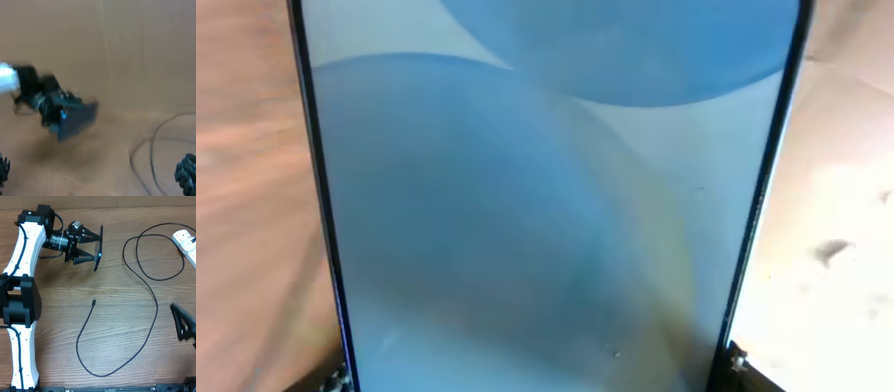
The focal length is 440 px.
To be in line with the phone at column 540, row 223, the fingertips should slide 0.006 m right.
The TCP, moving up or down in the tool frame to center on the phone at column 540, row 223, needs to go 0.039 m up.
